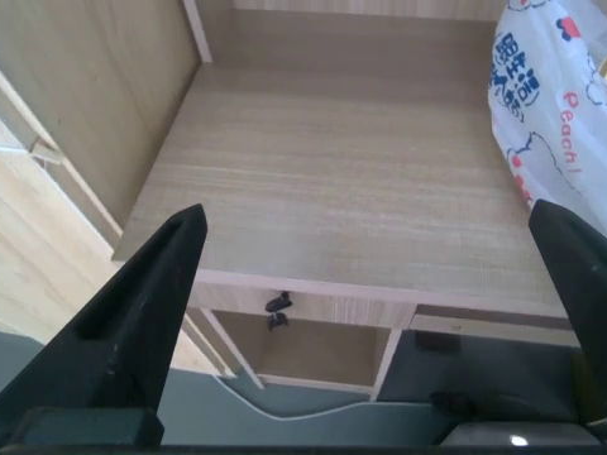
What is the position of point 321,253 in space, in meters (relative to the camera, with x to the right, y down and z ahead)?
(0.018, 0.025, 0.388)

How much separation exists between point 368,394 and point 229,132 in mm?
733

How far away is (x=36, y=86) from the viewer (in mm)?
327

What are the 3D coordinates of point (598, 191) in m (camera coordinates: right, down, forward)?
(0.237, -0.029, 0.320)

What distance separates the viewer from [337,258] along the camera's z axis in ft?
1.26

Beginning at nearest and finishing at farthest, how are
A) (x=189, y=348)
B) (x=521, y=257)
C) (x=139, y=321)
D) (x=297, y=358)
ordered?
(x=139, y=321), (x=521, y=257), (x=189, y=348), (x=297, y=358)

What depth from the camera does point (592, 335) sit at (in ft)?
0.31

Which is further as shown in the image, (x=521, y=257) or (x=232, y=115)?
(x=232, y=115)

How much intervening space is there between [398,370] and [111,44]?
889 millimetres

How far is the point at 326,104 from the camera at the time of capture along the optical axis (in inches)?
19.97

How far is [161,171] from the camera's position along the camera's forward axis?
455 millimetres

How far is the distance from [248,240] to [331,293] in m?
0.09

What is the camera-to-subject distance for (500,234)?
15.34 inches

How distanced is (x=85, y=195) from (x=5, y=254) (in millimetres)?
201

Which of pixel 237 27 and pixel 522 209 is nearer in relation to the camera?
pixel 522 209

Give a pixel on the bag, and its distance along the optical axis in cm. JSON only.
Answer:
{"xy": [555, 139], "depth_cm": 34.8}

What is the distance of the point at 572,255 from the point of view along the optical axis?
0.10m

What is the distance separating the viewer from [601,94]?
1.040ft
